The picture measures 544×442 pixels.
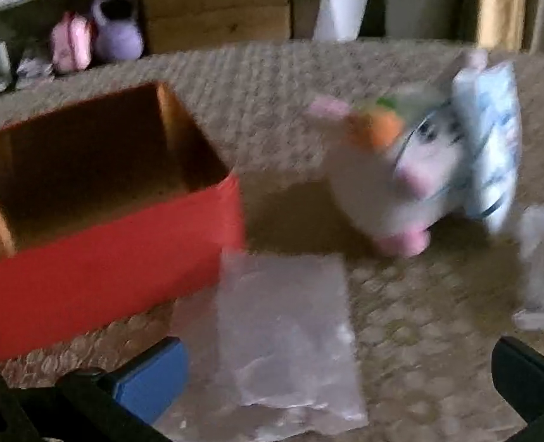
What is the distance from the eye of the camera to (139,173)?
0.39m

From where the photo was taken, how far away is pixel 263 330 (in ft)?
0.74

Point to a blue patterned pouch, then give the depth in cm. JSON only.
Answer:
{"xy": [491, 142], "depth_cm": 25.5}

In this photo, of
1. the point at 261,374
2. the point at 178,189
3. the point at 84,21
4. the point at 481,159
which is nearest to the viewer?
the point at 261,374

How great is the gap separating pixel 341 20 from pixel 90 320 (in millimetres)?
1619

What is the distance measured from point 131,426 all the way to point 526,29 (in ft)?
5.86

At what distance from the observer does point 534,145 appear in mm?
383

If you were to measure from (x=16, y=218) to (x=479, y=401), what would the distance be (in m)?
0.37

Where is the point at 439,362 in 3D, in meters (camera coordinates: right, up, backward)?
(0.083, -0.072, -0.220)

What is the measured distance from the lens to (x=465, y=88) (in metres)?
0.24

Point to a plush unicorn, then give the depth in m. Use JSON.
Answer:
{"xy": [396, 180], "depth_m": 0.245}

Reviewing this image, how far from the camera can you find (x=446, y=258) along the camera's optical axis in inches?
10.96

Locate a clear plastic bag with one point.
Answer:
(282,338)

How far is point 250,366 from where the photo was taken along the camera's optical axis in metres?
0.21

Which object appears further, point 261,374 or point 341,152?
point 341,152

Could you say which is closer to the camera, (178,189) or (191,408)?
(191,408)

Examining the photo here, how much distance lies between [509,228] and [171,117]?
0.27 metres

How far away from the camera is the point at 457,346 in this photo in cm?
22.7

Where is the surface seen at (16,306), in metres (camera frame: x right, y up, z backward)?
(-0.137, -0.044, -0.223)

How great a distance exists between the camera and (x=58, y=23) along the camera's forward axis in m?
1.46
